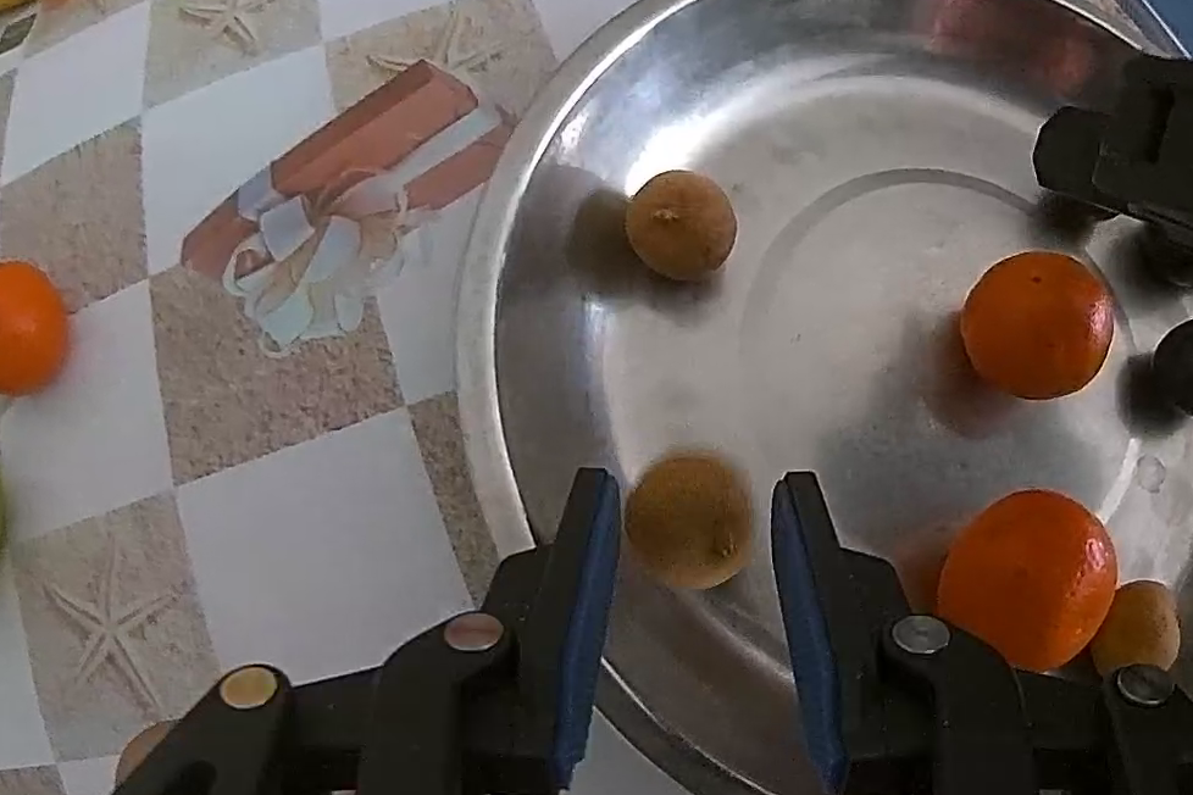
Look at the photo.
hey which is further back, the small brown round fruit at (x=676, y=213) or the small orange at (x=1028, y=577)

small brown round fruit

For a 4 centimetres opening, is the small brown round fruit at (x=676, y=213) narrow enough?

yes

